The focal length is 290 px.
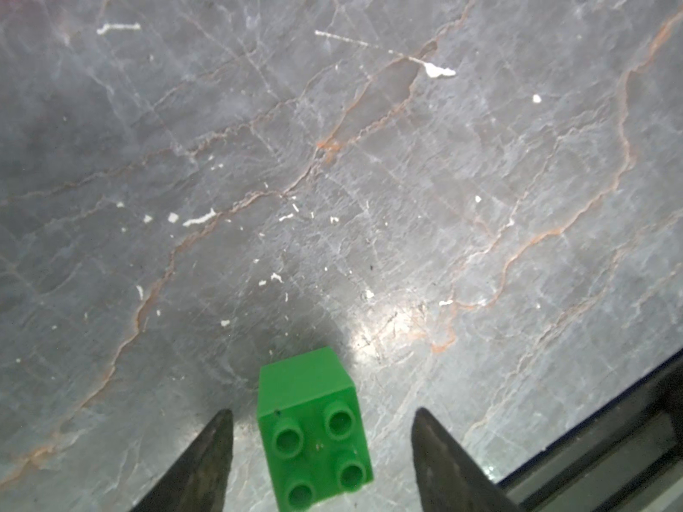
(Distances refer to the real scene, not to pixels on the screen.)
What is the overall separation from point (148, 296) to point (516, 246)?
0.562 feet

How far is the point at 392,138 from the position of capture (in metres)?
0.134

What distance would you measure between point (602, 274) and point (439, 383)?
0.107 meters

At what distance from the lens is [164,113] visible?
0.109 meters

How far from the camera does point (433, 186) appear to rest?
140 millimetres

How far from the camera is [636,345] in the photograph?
17.2 centimetres

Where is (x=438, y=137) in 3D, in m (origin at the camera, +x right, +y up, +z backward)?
(0.045, 0.052, -0.140)

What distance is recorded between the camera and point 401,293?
13.6 centimetres

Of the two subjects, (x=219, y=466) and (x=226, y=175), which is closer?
(x=219, y=466)

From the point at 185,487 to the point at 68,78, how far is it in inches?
5.37

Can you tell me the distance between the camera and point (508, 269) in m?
0.151

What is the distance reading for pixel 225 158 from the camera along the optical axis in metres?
0.116

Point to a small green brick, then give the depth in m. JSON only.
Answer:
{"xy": [313, 430], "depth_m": 0.089}

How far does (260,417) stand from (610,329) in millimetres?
189

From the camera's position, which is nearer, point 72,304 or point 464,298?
point 72,304

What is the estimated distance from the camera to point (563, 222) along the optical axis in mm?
158

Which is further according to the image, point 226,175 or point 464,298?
point 464,298

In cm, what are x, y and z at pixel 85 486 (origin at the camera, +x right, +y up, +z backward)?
(-10.1, -8.5, -10.4)
